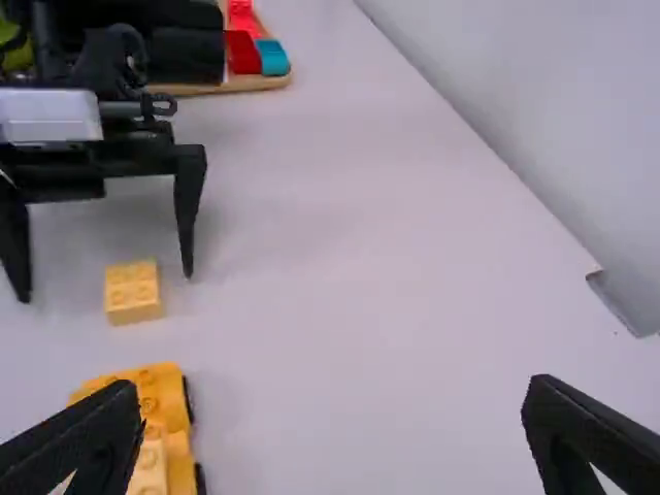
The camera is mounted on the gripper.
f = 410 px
Could you estimate how far the spot at pixel <310, 426> is from the camera? Reply in plain English.
The spot at pixel <310, 426> is at a depth of 24.2 centimetres.

Which is the closer of the two, the spot at pixel <467, 117> or the spot at pixel <36, 212>? Reply in plain English.
In the comparison between the spot at pixel <467, 117> and the spot at pixel <36, 212>, the closer to the camera is the spot at pixel <36, 212>.

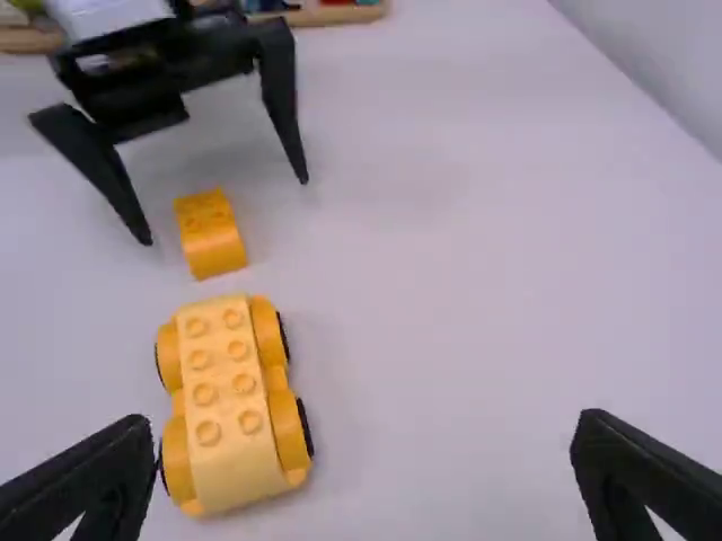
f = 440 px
Could you estimate how far the spot at pixel <188, 467> is from the camera? Reply in plain English.
The spot at pixel <188, 467> is at a depth of 16.9 centimetres.

Which is the closer of the two, the spot at pixel <408, 182> or the spot at pixel <193, 201>? Reply in plain English.
In the comparison between the spot at pixel <408, 182> and the spot at pixel <193, 201>, the closer to the camera is the spot at pixel <193, 201>.

